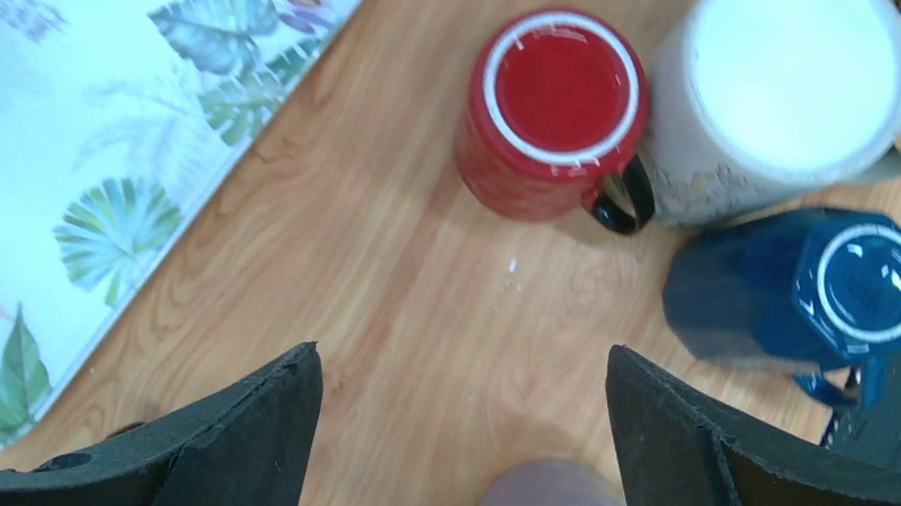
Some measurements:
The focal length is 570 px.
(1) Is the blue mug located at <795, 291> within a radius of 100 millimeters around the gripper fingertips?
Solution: no
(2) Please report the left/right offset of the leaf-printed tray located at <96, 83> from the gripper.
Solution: 20.8 centimeters to the left, roughly.
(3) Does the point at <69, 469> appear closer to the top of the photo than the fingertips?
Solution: No.
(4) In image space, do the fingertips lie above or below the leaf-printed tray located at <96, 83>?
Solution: In the image, the fingertips are below the leaf-printed tray located at <96, 83>.
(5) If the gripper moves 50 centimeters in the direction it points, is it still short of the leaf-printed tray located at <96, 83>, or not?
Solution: no
